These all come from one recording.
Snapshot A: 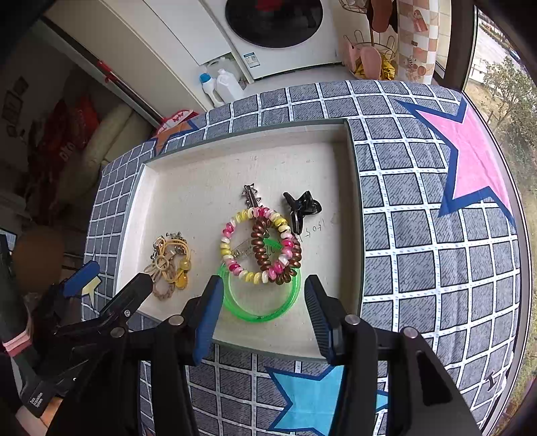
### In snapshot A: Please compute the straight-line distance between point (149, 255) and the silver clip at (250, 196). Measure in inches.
6.5 inches

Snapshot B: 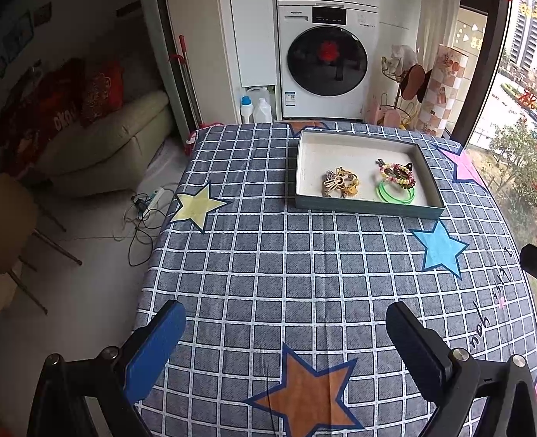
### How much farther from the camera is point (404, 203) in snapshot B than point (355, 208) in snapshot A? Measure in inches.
9.6 inches

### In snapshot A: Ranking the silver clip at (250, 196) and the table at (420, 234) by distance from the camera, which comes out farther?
The silver clip

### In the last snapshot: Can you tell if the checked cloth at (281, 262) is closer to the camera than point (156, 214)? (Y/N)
Y

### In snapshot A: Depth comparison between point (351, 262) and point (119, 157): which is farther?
Point (119, 157)

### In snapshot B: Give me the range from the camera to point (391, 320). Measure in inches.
3.7 inches

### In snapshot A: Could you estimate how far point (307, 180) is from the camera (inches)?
7.8 inches

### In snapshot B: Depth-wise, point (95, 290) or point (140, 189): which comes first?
Point (95, 290)

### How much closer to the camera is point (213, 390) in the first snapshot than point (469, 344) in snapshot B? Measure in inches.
2.6 inches

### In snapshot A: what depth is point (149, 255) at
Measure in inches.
10.0 inches

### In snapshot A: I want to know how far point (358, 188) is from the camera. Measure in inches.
5.9 inches

